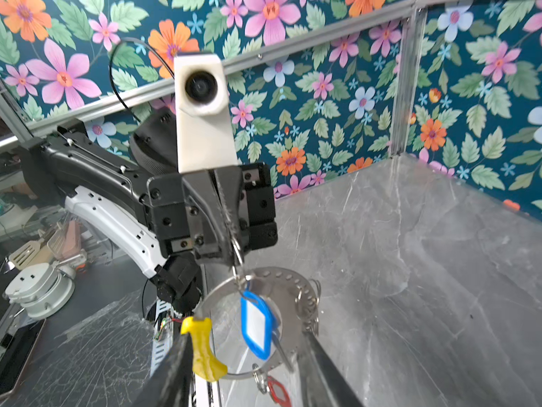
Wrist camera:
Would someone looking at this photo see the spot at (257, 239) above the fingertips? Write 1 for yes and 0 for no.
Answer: 1
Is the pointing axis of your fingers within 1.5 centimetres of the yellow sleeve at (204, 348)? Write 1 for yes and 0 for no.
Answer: 0
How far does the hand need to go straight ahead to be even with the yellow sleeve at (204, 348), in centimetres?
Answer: 2 centimetres
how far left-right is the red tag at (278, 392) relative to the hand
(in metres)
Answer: right by 0.01 metres
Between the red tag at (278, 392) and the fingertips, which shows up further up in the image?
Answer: the fingertips
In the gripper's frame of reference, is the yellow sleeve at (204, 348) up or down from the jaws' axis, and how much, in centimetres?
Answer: down by 3 centimetres
